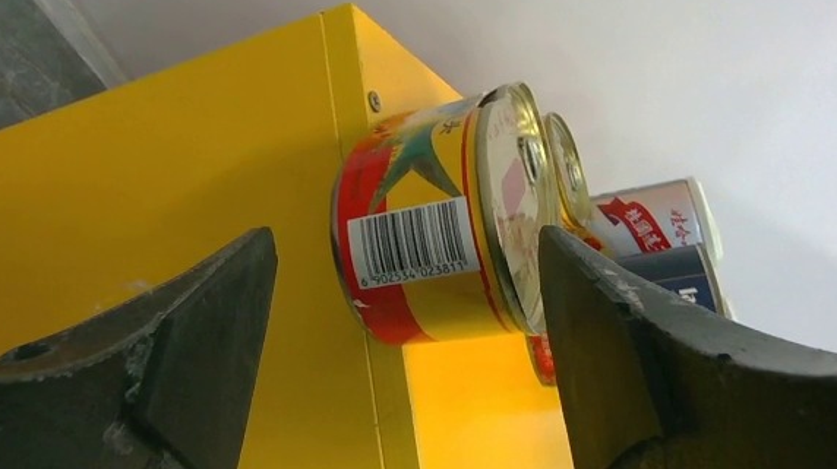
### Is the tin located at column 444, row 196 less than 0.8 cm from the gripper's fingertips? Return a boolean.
False

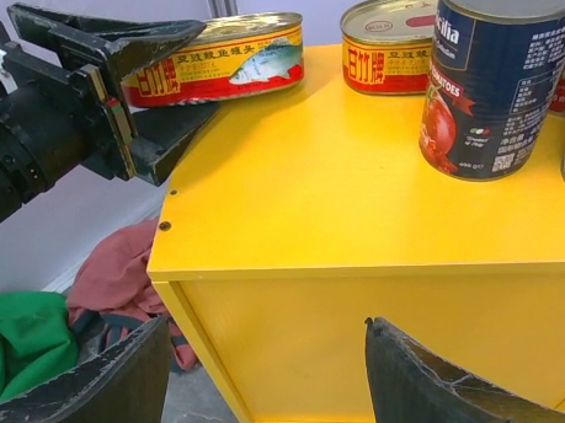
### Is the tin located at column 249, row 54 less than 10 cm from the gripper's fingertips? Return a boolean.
False

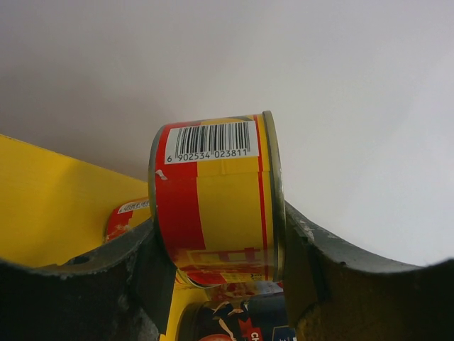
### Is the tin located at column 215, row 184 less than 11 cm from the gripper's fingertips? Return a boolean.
True

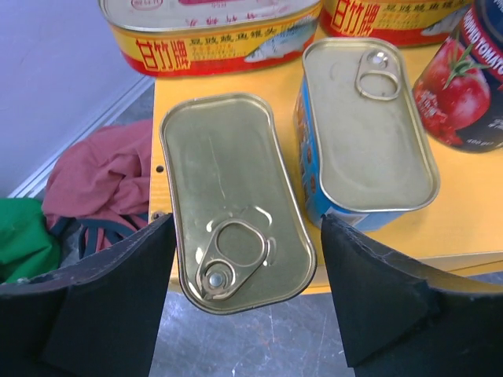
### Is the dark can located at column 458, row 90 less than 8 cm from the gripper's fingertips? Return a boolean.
False

